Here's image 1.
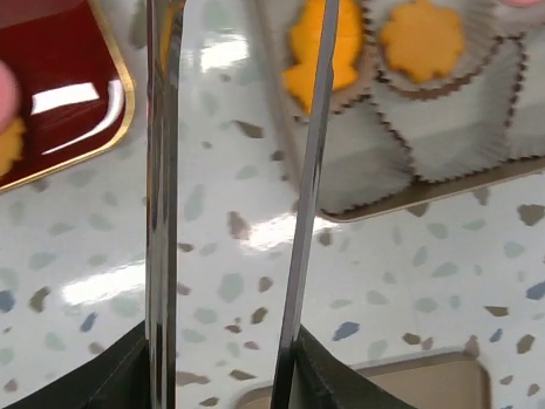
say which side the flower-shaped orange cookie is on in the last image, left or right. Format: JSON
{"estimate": "right"}
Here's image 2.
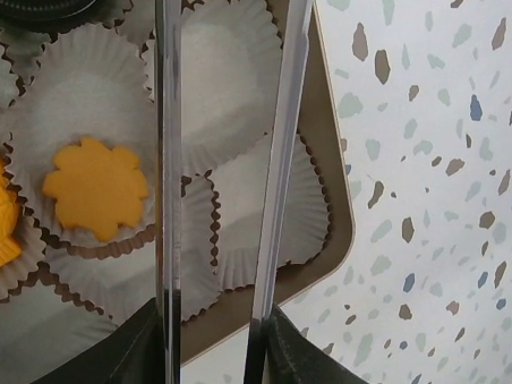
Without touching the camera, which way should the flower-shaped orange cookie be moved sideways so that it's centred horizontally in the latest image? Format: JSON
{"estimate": "right"}
